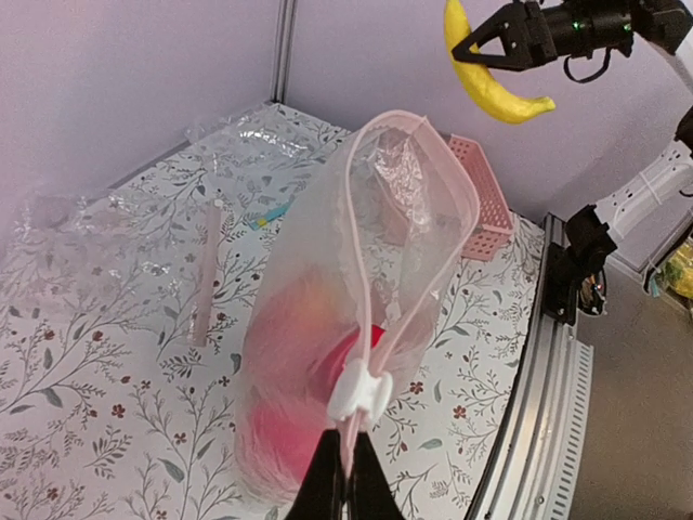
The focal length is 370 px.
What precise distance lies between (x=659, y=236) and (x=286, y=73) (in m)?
0.99

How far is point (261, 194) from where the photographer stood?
2.008 ft

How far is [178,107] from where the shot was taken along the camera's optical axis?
63.9 cm

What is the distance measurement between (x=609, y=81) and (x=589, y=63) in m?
0.05

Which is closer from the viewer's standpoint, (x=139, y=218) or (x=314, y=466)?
(x=314, y=466)

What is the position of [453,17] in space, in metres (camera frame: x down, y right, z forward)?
(-0.247, 0.114, 0.318)

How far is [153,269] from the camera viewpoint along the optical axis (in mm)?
468

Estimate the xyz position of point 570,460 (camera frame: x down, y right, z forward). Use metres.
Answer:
(0.270, 0.298, 0.370)

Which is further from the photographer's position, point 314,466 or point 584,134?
point 584,134

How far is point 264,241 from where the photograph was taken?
54.3 cm

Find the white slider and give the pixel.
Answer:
(360, 395)

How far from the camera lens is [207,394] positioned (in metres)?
0.37

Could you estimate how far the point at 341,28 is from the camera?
73.0 cm

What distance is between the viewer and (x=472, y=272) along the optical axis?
57.5cm

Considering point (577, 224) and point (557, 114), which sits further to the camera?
point (557, 114)

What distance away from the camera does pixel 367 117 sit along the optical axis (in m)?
0.84

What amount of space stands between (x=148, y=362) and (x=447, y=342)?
38.0 centimetres

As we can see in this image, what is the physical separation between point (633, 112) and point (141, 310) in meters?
0.91
